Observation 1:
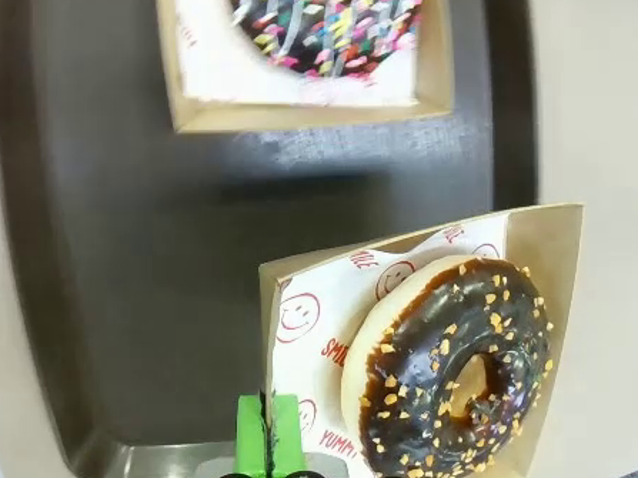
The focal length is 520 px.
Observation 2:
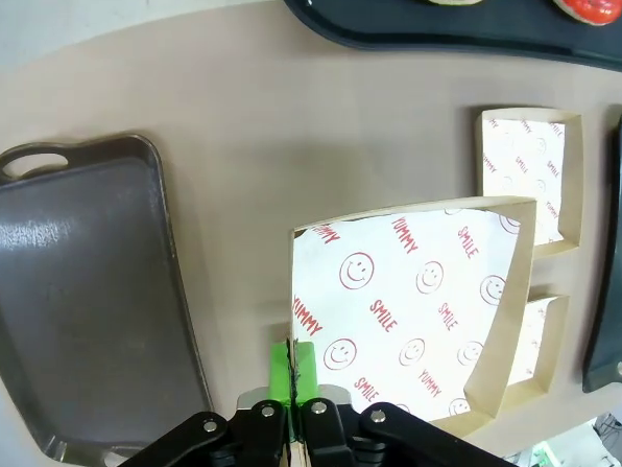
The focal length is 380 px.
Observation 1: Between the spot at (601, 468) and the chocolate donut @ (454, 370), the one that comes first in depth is the chocolate donut @ (454, 370).
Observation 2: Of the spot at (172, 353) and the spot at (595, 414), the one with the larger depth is the spot at (595, 414).
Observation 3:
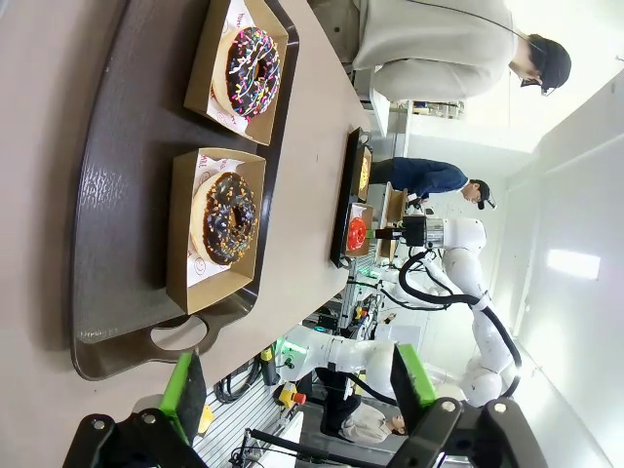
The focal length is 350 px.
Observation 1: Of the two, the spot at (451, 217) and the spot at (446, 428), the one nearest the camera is the spot at (446, 428).
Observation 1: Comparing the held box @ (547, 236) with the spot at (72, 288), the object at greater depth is the spot at (72, 288).
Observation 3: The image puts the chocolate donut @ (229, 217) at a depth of 33.2 centimetres.
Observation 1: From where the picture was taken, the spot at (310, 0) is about 21.5 centimetres away.
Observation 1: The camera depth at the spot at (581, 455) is 36.3 centimetres.
